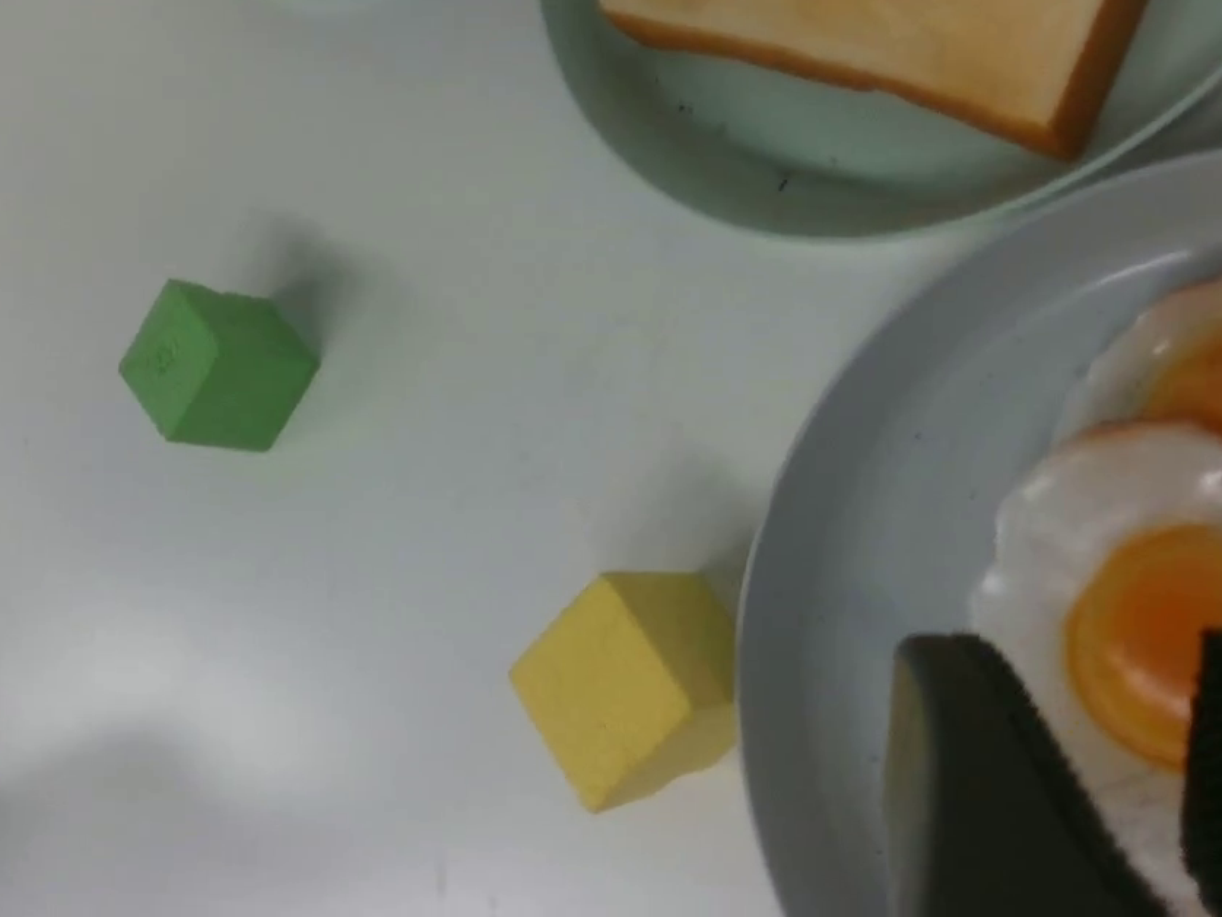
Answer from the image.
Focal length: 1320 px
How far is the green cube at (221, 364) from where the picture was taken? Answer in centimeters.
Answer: 36.0 centimeters
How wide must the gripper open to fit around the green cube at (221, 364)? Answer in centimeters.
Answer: 4.8 centimeters
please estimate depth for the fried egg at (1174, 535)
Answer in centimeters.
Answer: 21.5 centimeters
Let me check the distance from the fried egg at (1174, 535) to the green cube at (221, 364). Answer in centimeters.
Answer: 24.3 centimeters
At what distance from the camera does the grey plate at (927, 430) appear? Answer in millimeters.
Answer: 260 millimeters
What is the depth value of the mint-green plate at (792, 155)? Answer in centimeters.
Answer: 28.9 centimeters
